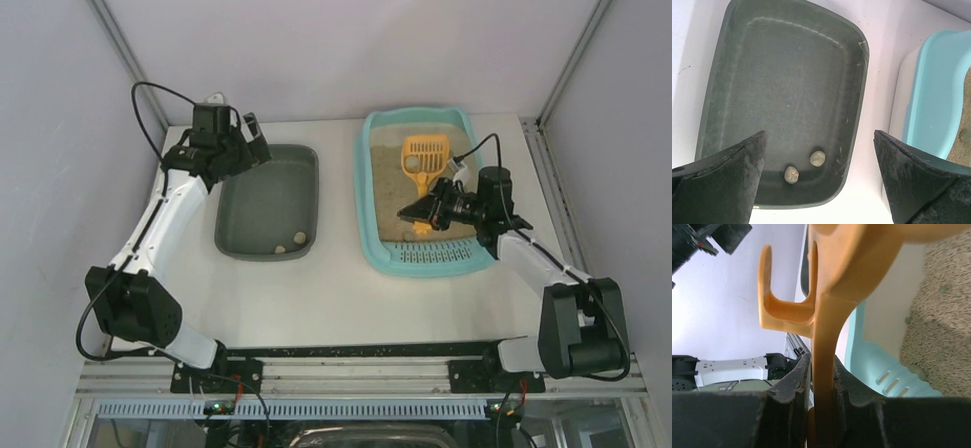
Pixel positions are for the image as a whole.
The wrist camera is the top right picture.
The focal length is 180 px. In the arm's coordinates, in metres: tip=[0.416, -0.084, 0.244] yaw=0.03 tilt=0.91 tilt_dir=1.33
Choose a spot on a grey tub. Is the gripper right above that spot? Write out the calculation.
Grey tub: at (784, 84)
Spot straight below the gripper: (784, 120)
Offset right in the image ~ 0.000 m
Offset up in the image ~ 0.072 m
Image right, in the arm's axes = (cos(yaw), sin(yaw)) = (cos(0.03), sin(0.03)) = (1.000, 0.030)
Image up, in the arm's axes = (-sin(yaw), cos(yaw)) = (-0.030, 1.000)
Move = offset right * image right + offset up * image up = 0.000 * (1.000, 0.030) + 0.072 * (-0.030, 1.000) = (-0.002, 0.072) m
New position = tip + move = (0.416, -0.084) + (-0.002, 0.072) = (0.414, -0.012) m
Length of the move = sqrt((-0.002)**2 + 0.072**2) = 0.072 m
Lined up (within 0.02 m)? 0.072 >= 0.02, so no
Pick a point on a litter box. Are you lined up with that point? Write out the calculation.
Litter box: at (933, 93)
Spot straight below the gripper: (784, 120)
Offset right in the image ~ 0.255 m
Offset up in the image ~ 0.050 m
Image right, in the arm's axes = (cos(yaw), sin(yaw)) = (cos(0.03), sin(0.03)) = (1.000, 0.030)
Image up, in the arm's axes = (-sin(yaw), cos(yaw)) = (-0.030, 1.000)
Move = offset right * image right + offset up * image up = 0.255 * (1.000, 0.030) + 0.050 * (-0.030, 1.000) = (0.254, 0.058) m
New position = tip + move = (0.416, -0.084) + (0.254, 0.058) = (0.670, -0.026) m
Length of the move = sqrt(0.254**2 + 0.058**2) = 0.261 m
Lined up (within 0.02 m)? 0.261 >= 0.02, so no
